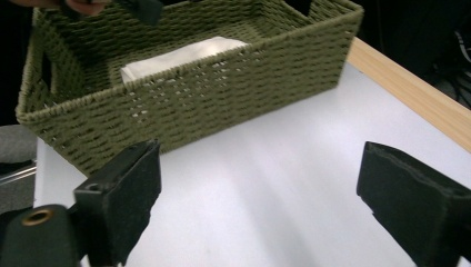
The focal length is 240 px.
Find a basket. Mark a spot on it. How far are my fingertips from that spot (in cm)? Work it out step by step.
Where the fingertips would meet: pixel (254, 152), depth ≈ 11.2 cm
Basket: pixel (222, 95), depth ≈ 28.8 cm
Forward = object depth - fingertip depth = 28.8 - 11.2 = 17.6 cm
Right of the fingertips ≈ -2.3 cm
Down from the fingertips ≈ -5.5 cm
Total distance = sqrt(forward^2 + right^2 + down^2) = sqrt(17.6^2 + (-2.3)^2 + (-5.5)^2) = 18.6 cm
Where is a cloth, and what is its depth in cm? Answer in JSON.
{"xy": [183, 55], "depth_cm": 41.0}
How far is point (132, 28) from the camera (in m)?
0.427
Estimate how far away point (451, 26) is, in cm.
103.7
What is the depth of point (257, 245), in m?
0.245
